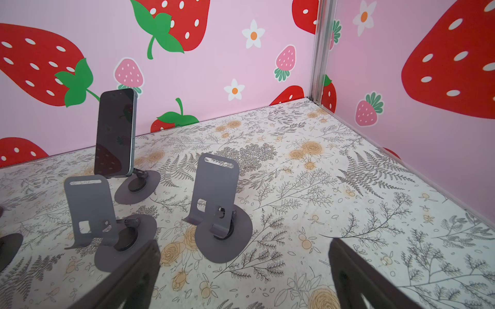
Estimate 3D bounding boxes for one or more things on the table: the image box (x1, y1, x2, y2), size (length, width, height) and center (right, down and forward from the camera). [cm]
gray phone stand: [183, 153, 253, 263]; [20.8, 8.3, 10.7]; [-4.8, 2.6, 28.2] cm

